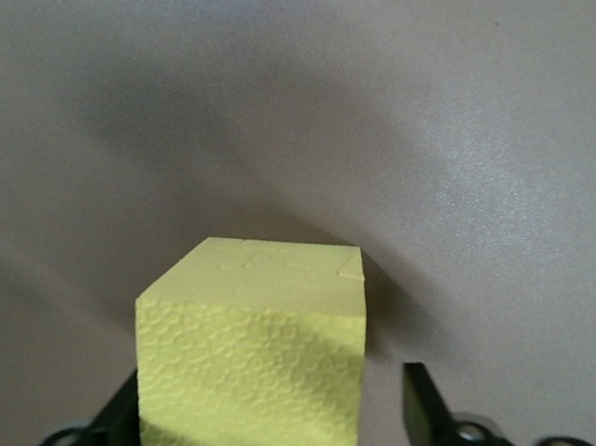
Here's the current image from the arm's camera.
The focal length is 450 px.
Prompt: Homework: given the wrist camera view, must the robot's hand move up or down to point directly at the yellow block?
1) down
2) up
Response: 2

